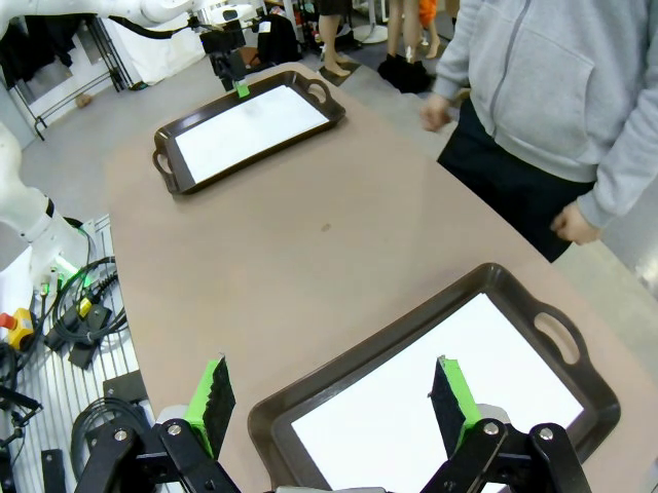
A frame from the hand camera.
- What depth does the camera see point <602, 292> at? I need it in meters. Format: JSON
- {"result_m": 1.314}
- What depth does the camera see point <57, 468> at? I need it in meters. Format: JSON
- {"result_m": 0.508}
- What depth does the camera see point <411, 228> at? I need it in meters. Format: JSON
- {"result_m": 0.560}
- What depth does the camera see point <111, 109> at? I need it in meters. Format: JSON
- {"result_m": 2.979}
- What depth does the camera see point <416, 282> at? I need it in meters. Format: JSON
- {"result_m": 0.506}
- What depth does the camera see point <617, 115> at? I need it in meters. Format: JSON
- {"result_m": 0.405}
